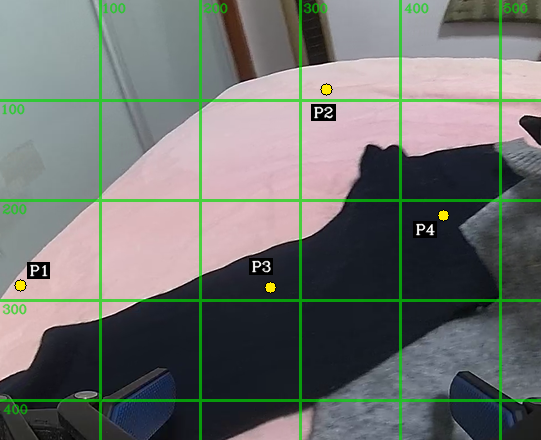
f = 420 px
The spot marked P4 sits twenty-three centimetres from the camera.
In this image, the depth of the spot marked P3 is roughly twenty-two centimetres.
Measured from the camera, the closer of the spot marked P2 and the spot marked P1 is the spot marked P1.
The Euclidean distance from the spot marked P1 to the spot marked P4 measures thirty-two centimetres.
